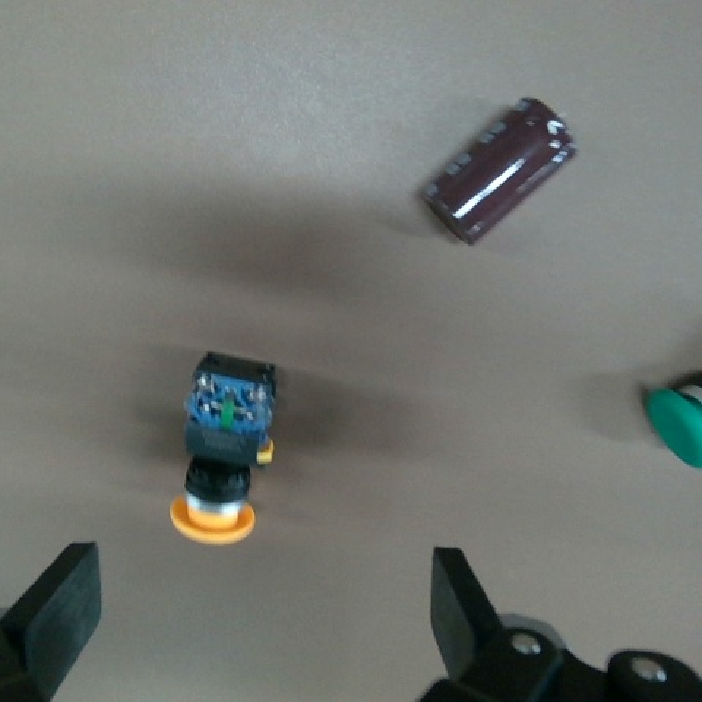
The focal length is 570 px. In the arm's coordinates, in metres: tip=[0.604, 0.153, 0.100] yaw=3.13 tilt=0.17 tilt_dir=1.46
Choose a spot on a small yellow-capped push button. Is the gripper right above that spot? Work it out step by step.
Small yellow-capped push button: pixel (224, 442)
Spot straight below the gripper: (286, 415)
Error right in the image ≈ -0.025 m
Error up in the image ≈ 0.000 m
Image right, in the arm's axes = (cos(yaw), sin(yaw)) = (cos(3.13), sin(3.13)) = (-1.000, 0.012)
Image up, in the arm's axes = (-sin(yaw), cos(yaw)) = (-0.012, -1.000)
Move = error right × image right + error up × image up = -0.025 × (-1.000, 0.012) + 0.000 × (-0.012, -1.000) = (0.025, 0.000) m
New position = tip + move = (0.604, 0.153) + (0.025, 0.000) = (0.629, 0.153) m
Length of the move = √(0.025² + 0.000²) = 0.025 m
Lined up (within 0.02 m)? 0.025 ≥ 0.02, so no
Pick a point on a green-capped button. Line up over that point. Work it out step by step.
Green-capped button: pixel (699, 417)
Spot straight below the gripper: (286, 415)
Error right in the image ≈ 0.176 m
Error up in the image ≈ 0.008 m
Image right, in the arm's axes = (cos(yaw), sin(yaw)) = (cos(3.13), sin(3.13)) = (-1.000, 0.012)
Image up, in the arm's axes = (-sin(yaw), cos(yaw)) = (-0.012, -1.000)
Move = error right × image right + error up × image up = 0.176 × (-1.000, 0.012) + 0.008 × (-0.012, -1.000) = (-0.176, -0.006) m
New position = tip + move = (0.604, 0.153) + (-0.176, -0.006) = (0.428, 0.147) m
Length of the move = √((-0.176)² + (-0.006)²) = 0.176 m
Lined up already (within 0.02 m)? 0.176 ≥ 0.02, so no
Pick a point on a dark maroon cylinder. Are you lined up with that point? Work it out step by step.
Dark maroon cylinder: pixel (503, 167)
Spot straight below the gripper: (286, 415)
Error right in the image ≈ 0.084 m
Error up in the image ≈ 0.110 m
Image right, in the arm's axes = (cos(yaw), sin(yaw)) = (cos(3.13), sin(3.13)) = (-1.000, 0.012)
Image up, in the arm's axes = (-sin(yaw), cos(yaw)) = (-0.012, -1.000)
Move = error right × image right + error up × image up = 0.084 × (-1.000, 0.012) + 0.110 × (-0.012, -1.000) = (-0.085, -0.109) m
New position = tip + move = (0.604, 0.153) + (-0.085, -0.109) = (0.519, 0.044) m
Length of the move = √((-0.085)² + (-0.109)²) = 0.138 m
Lined up (within 0.02 m)? 0.138 ≥ 0.02, so no
